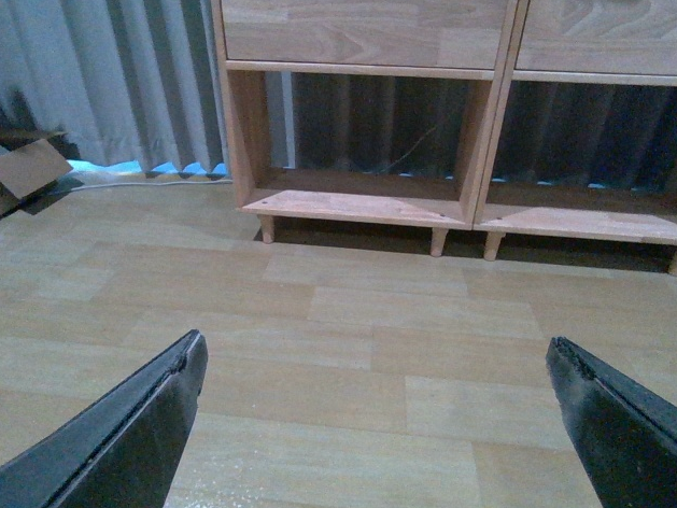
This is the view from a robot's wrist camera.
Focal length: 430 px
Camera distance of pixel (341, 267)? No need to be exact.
110 cm
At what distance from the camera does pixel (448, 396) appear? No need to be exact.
76 cm
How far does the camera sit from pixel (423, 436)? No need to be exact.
68 cm
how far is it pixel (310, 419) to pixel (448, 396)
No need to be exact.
25 cm
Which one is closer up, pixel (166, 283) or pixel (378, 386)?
pixel (378, 386)
